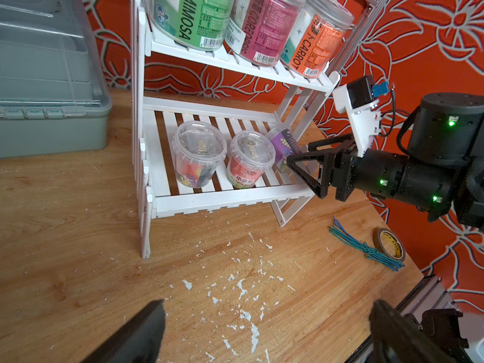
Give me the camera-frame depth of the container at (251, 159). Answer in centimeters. 31.6 cm
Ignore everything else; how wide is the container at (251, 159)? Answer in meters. 0.063 m
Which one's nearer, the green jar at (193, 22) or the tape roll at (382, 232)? the green jar
